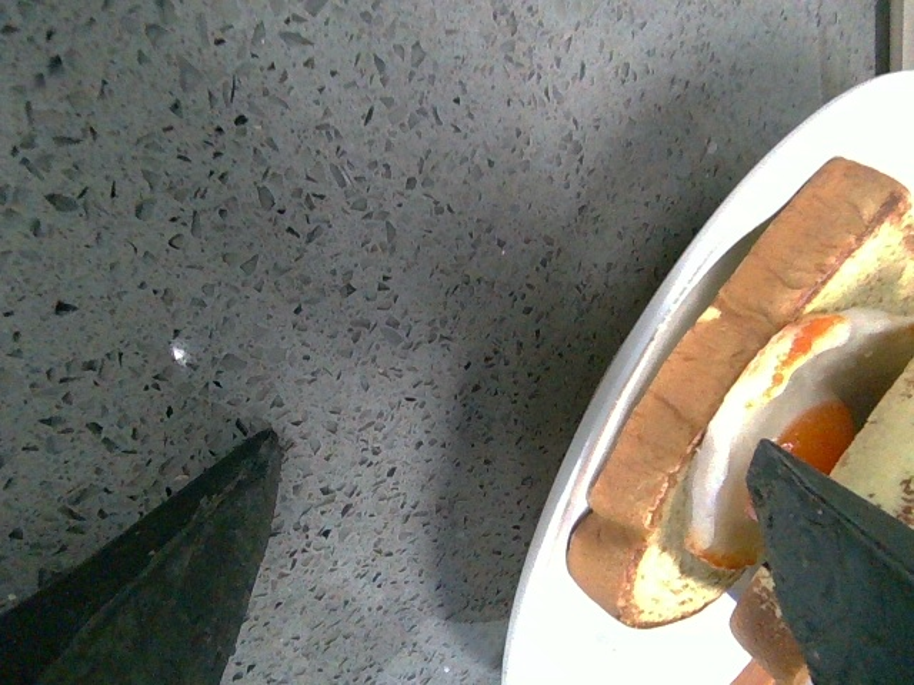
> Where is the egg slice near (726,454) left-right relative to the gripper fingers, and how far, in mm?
Roughly 54 mm to the right.
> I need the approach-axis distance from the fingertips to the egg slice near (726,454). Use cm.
2.6 cm more.
